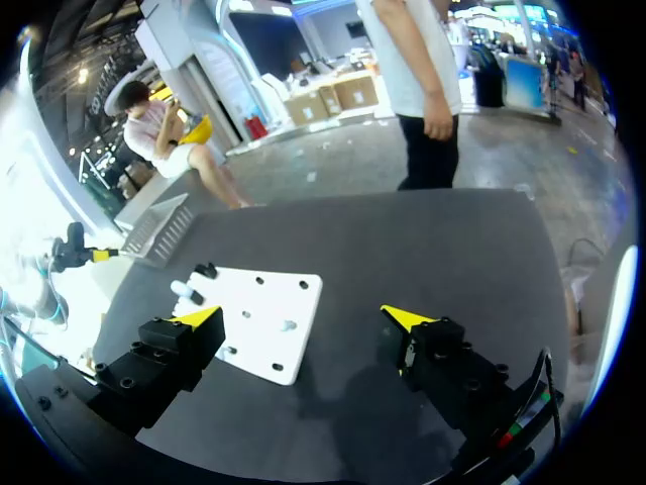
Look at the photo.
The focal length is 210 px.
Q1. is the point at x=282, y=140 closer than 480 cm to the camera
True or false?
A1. true

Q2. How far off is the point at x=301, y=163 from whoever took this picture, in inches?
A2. 89.1 in

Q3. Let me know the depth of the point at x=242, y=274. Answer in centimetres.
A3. 36.2 cm

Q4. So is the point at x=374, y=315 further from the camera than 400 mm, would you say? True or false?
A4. false

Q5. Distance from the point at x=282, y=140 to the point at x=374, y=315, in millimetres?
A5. 3235 mm

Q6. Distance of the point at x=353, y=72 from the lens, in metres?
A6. 2.956 m

